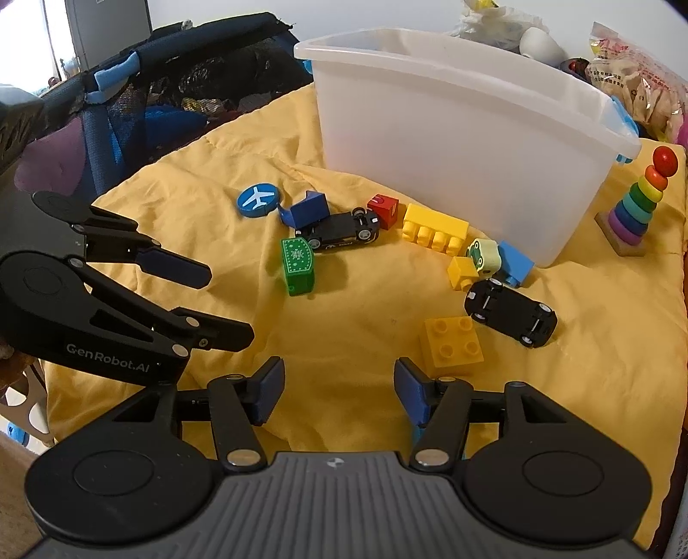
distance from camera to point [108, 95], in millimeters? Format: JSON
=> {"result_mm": 318}
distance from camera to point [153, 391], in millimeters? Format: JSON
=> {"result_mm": 77}
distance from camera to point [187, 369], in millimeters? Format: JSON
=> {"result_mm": 174}
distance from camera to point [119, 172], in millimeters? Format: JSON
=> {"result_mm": 370}
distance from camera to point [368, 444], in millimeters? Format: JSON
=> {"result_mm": 150}
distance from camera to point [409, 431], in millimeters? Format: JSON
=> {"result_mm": 154}
